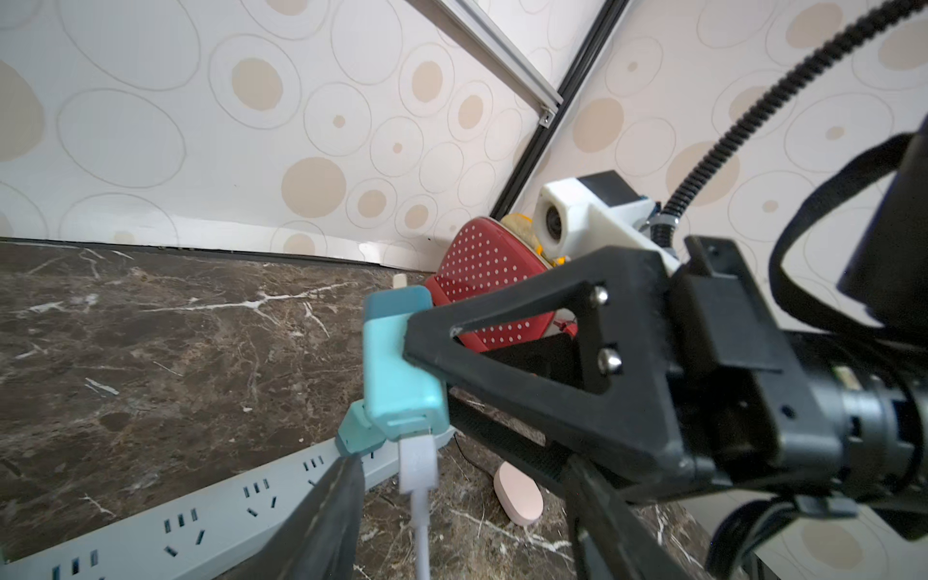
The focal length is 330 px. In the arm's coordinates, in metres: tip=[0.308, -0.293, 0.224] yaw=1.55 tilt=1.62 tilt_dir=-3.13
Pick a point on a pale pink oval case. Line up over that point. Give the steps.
Pale pink oval case: at (516, 495)
Where the gripper would land: below the picture
Offset right in the picture ~ 0.167 m
Offset up in the picture ~ 0.171 m
Picture right, in the arm's axes = (cos(yaw), sin(yaw)) = (cos(1.55), sin(1.55)) = (0.021, 1.000)
Picture up, in the arm's axes = (-sin(yaw), cos(yaw)) = (-1.000, 0.021)
Move = offset right * picture right + offset up * picture up = 0.167 * (0.021, 1.000) + 0.171 * (-1.000, 0.021) = (-0.167, 0.171) m
New position = tip + move = (0.308, -0.293) + (-0.167, 0.171) = (0.141, -0.122) m
Distance to move = sqrt((-0.167)**2 + 0.171**2) = 0.239 m
Lined up already (within 0.02 m)? 0.239 >= 0.02, so no
